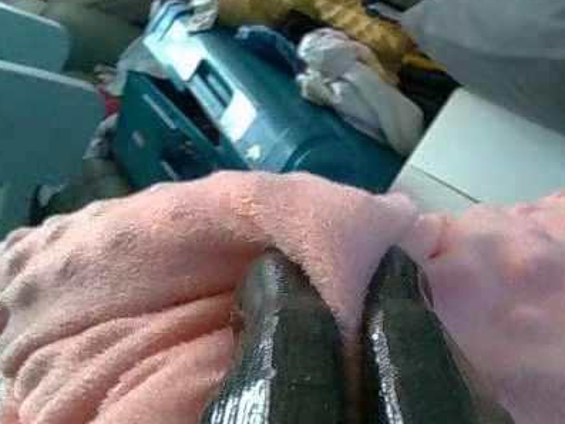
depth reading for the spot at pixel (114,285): 11.1 centimeters.
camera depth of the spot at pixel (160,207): 12.1 centimeters.
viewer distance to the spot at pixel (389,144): 78.4 centimeters.
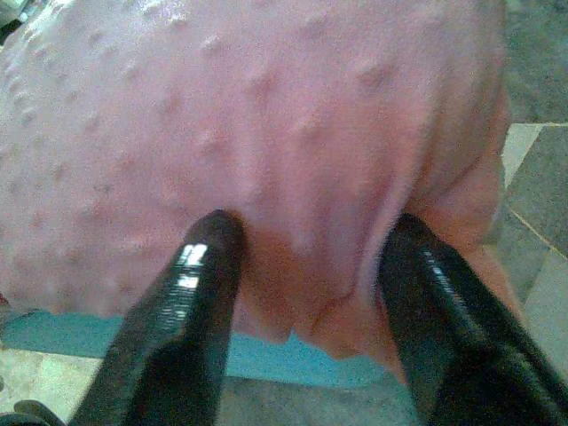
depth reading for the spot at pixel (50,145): 12.3 centimeters.
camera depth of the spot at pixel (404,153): 8.4 centimeters.
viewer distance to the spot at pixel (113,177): 10.8 centimeters.
